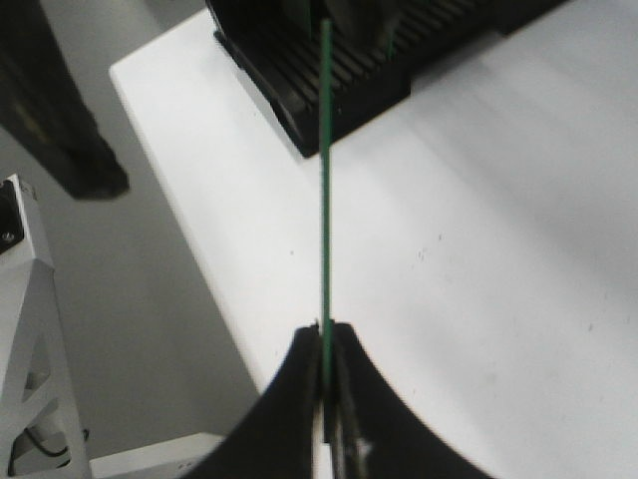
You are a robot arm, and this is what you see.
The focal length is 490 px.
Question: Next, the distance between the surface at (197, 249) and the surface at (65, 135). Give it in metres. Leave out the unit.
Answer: 0.257

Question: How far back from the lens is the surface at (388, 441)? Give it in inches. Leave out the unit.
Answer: 2.7

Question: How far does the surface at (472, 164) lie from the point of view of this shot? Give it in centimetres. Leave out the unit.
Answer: 32.3

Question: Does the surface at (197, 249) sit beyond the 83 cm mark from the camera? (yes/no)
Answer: No

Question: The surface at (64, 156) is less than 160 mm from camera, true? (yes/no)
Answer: Yes

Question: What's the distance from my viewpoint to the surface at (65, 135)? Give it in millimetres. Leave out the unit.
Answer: 101

